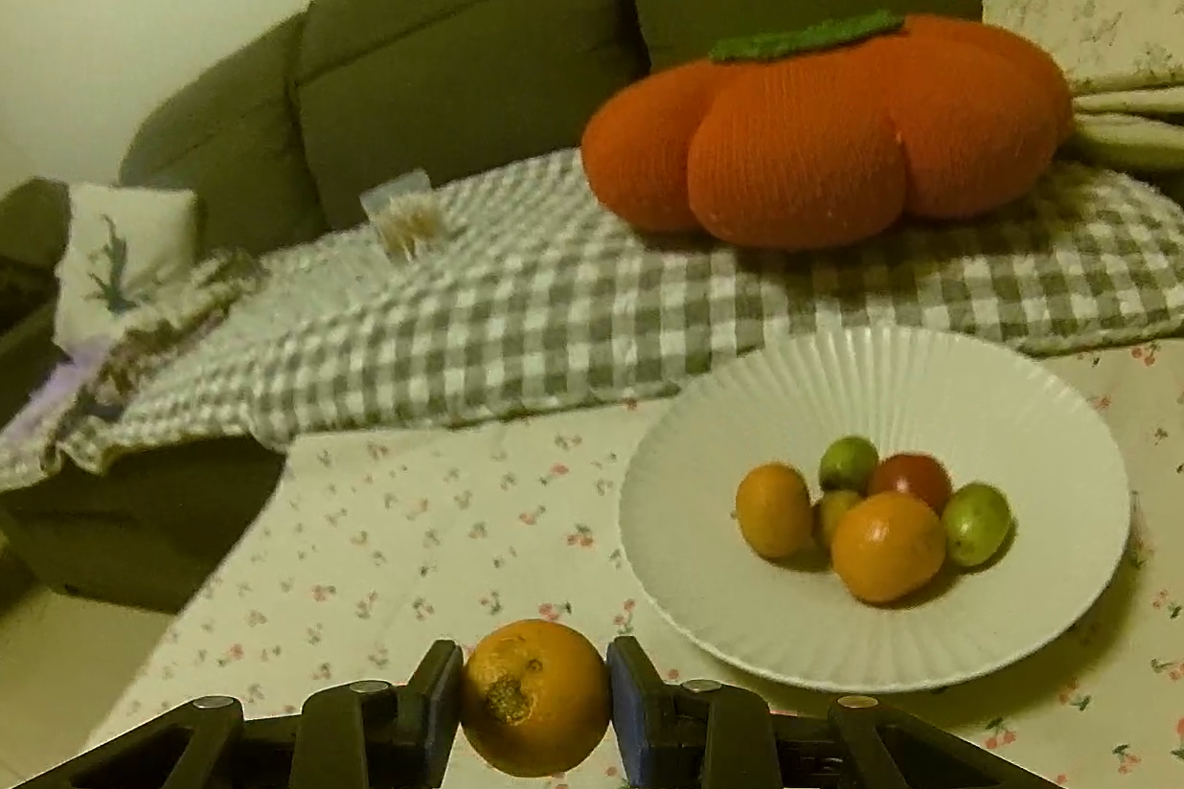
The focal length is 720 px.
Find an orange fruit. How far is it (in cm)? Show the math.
Position in the image: (534, 684)
Edges: (535, 619), (535, 777)
Apparent size = 777 - 619 = 158 px
True size ≈ 2.9 cm
Depth = focal length × true size / apparent size = 720 × 2.9 / 158 = 13.2 cm
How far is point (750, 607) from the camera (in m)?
0.25
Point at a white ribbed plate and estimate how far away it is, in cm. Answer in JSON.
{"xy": [991, 412], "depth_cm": 27.6}
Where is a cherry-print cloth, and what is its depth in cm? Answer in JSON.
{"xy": [390, 541], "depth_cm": 41.9}
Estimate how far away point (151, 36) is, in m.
1.19
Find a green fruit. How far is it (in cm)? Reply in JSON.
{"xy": [975, 519], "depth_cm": 22.7}
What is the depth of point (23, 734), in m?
0.95
